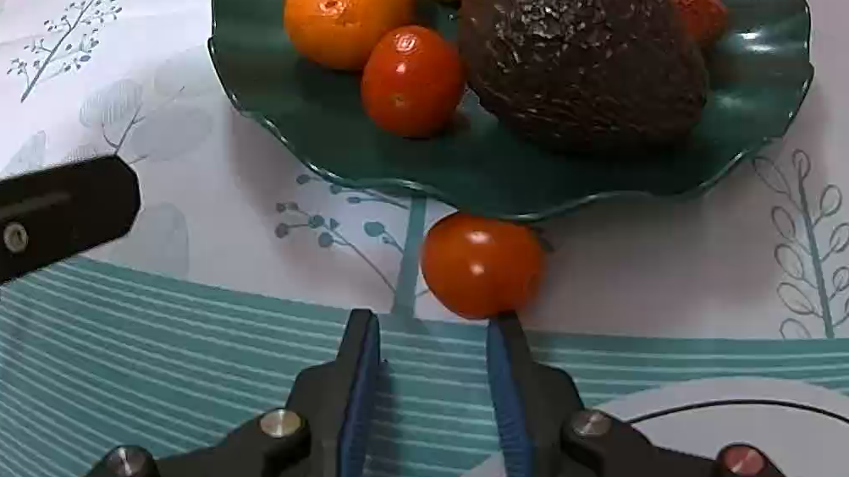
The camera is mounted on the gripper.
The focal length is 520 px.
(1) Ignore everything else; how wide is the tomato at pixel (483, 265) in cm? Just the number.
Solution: 3
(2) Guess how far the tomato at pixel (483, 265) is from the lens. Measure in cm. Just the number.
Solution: 12
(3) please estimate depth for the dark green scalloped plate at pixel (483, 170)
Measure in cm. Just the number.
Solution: 14
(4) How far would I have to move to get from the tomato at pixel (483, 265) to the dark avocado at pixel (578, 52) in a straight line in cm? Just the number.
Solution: 6
